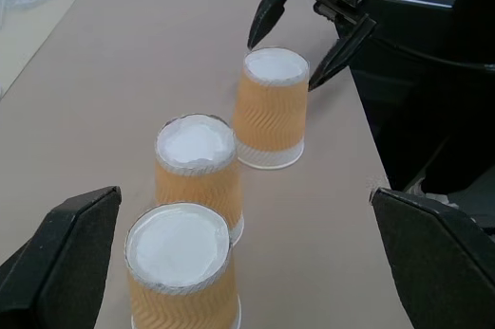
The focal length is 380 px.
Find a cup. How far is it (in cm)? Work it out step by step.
Pixel: (269, 118)
Opposite edges: (265, 169), (274, 48)
Size in the image = sqrt((274 - 265)^2 + (169 - 48)^2) = 121 px
Actual size ≈ 10.1 cm
Depth = focal length * actual size / size in the image = 380 * 10.1 / 121 = 31.7 cm
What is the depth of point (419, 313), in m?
0.081
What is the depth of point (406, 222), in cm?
8.5
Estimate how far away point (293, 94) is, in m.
0.289
